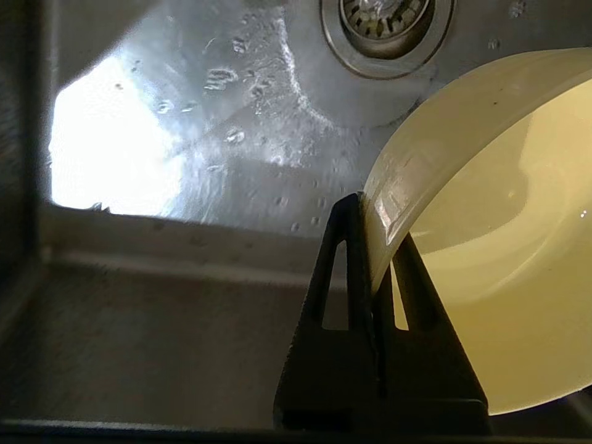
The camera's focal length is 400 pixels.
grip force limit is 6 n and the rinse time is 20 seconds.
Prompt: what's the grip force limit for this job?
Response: the grip force limit is 6 n.

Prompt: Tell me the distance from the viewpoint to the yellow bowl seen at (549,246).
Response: 6.6 inches.

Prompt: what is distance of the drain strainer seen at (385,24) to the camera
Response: 13.6 inches.

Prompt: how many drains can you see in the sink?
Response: there is one drain in view.

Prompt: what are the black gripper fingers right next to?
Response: the rim of the yellow bowl

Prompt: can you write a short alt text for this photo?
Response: a black gripper holds a yellow bowl over a wet metal sink.

